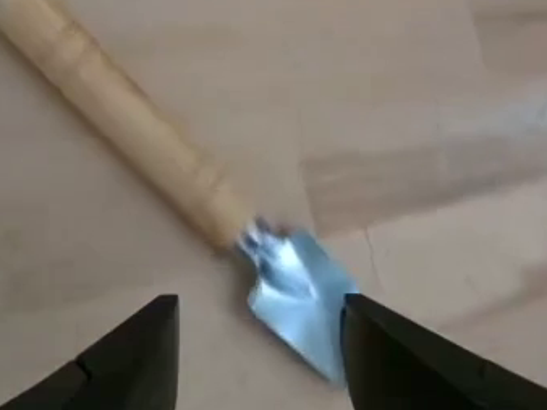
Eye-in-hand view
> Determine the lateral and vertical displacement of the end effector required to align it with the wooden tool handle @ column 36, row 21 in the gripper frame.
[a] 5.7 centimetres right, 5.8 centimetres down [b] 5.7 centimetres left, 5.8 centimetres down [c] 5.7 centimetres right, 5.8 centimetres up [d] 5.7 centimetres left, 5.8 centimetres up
d
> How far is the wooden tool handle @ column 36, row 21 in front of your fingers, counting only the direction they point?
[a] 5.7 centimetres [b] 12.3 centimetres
a
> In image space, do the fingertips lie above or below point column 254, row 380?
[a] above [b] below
a
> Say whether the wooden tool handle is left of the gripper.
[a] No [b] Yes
b
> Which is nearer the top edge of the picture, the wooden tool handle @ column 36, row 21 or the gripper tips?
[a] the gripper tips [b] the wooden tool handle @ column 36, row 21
b
